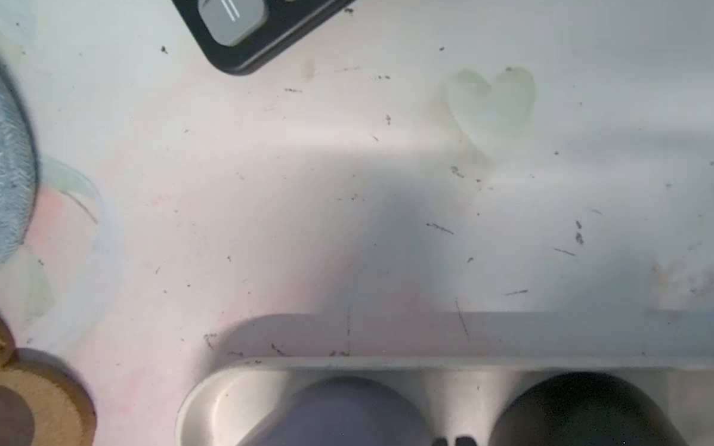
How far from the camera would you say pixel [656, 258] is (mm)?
~139 mm
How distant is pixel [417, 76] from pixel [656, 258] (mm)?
~116 mm
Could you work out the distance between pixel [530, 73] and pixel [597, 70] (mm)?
~25 mm
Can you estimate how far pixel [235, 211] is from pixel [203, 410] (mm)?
~83 mm
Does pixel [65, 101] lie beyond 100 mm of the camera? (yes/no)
yes
